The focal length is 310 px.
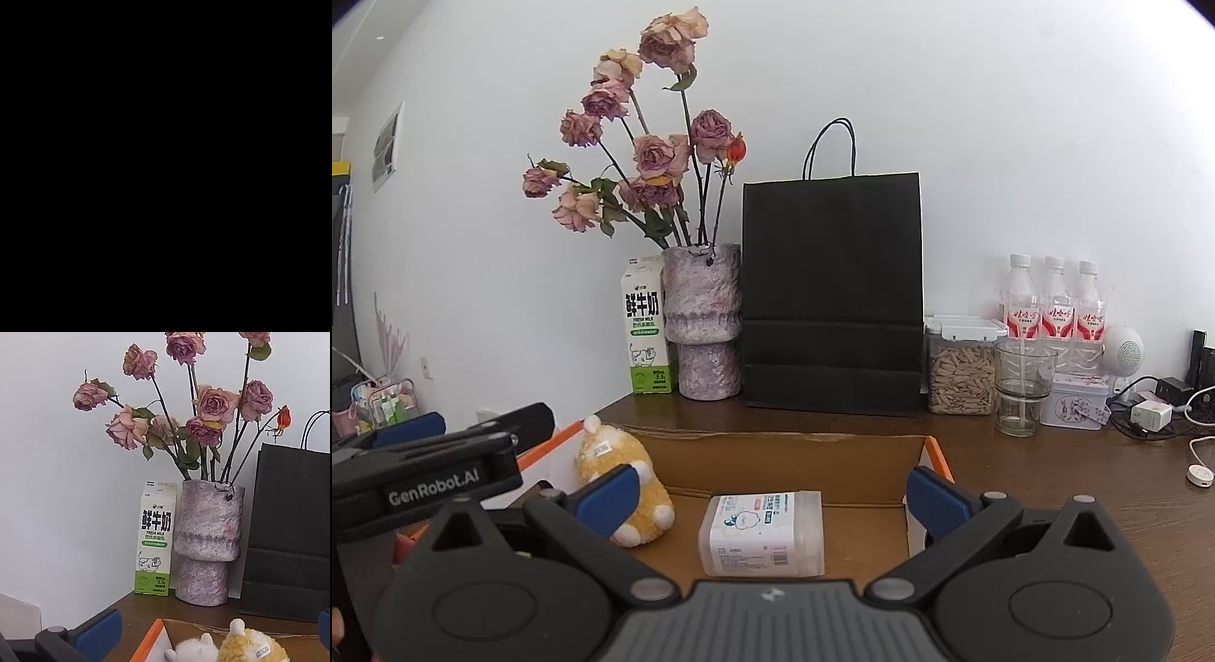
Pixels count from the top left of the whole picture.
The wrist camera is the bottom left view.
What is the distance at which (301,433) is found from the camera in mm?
627

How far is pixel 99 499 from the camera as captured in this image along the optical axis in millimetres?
782

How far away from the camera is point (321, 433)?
24.09 inches

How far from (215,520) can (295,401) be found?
0.341m

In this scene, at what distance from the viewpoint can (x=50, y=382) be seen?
33.84 inches

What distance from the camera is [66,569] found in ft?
2.658

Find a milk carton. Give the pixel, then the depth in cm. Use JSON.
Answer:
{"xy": [157, 539], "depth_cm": 62.5}

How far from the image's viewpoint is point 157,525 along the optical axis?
24.64 inches

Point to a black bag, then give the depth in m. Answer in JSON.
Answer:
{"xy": [314, 535], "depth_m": 0.516}

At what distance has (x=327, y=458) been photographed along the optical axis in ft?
1.723

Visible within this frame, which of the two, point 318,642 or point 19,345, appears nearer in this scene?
point 318,642

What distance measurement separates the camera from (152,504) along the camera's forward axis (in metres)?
0.630

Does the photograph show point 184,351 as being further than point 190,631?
Yes

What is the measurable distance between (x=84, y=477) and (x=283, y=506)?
509 mm

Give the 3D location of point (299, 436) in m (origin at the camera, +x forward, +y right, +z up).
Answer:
(0.628, 0.291, 0.140)

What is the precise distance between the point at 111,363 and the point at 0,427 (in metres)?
0.437

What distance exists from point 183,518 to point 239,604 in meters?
0.198

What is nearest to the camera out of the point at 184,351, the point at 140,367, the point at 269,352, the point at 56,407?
the point at 269,352

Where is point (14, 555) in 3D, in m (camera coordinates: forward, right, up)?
(0.878, -0.482, -0.167)

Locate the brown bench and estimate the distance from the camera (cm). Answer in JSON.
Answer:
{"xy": [136, 609], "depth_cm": 53.7}

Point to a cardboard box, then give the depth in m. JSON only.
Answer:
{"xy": [144, 657], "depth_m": 0.236}
